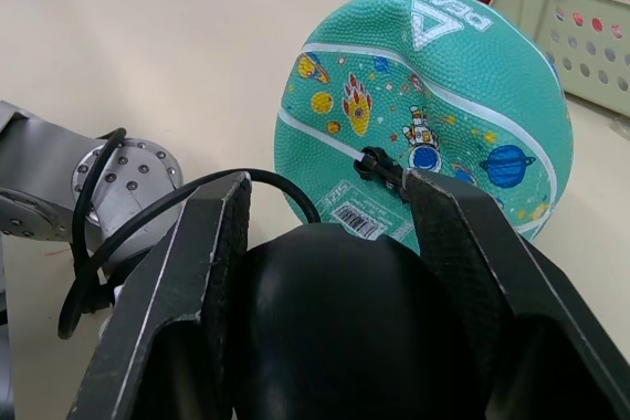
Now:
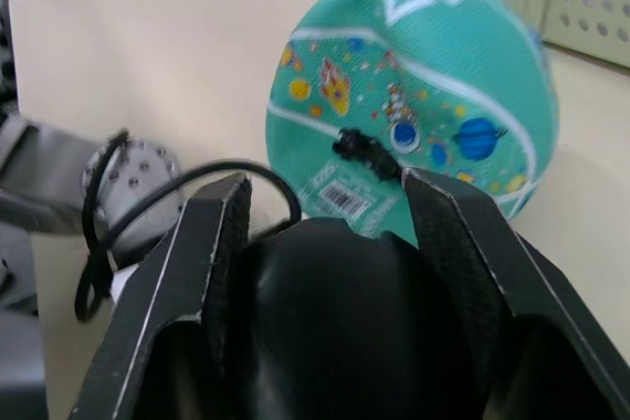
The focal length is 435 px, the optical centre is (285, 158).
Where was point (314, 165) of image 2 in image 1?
[326, 183]
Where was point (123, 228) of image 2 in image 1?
[130, 239]
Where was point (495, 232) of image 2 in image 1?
on the gripper
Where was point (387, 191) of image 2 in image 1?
[404, 215]
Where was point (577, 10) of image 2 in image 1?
[562, 50]
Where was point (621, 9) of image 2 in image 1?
[603, 52]
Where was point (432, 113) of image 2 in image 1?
[459, 139]
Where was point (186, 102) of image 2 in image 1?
[178, 109]
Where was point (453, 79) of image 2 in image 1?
[483, 105]
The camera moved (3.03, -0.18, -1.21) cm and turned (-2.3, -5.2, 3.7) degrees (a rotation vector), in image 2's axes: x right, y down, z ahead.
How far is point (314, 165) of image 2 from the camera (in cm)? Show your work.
Same point in image 1: (326, 183)
Lens distortion: small
With the camera's turn undone = (326, 183) rotated by (2.3, 5.2, -3.7) degrees = (367, 162)
Shift in x = 367 - 314 = 53 px
Pixels from centre = 367 - 285 = 82 px
Depth = (focal length · move right - pixels from centre · move ahead) / shift = (435 · 3.03 - 82 · (-1.21)) / 53 = (1318.05 - (-99.22)) / 53 = 1417.27 / 53 = 26.7 cm
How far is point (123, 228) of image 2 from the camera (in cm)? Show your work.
Same point in image 1: (130, 239)
Lens distortion: small
With the camera's turn undone = (130, 239) rotated by (2.3, 5.2, -3.7) degrees = (179, 227)
Shift in x = 179 - 123 = 56 px
Pixels from centre = 179 - 285 = -106 px
Depth = (focal length · move right - pixels from centre · move ahead) / shift = (435 · 3.03 - (-106) · (-1.21)) / 56 = (1318.05 - 128.26) / 56 = 1189.79 / 56 = 21.2 cm
